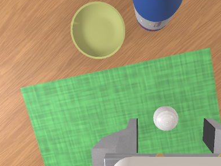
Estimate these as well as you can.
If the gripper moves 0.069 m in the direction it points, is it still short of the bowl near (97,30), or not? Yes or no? yes
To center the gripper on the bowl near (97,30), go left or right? left
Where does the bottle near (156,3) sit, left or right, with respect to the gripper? left
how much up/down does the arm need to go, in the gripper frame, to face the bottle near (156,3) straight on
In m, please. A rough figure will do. up by 0.11 m
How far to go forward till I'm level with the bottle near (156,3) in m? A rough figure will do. approximately 0.03 m
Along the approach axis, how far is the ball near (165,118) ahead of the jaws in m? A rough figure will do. approximately 0.11 m
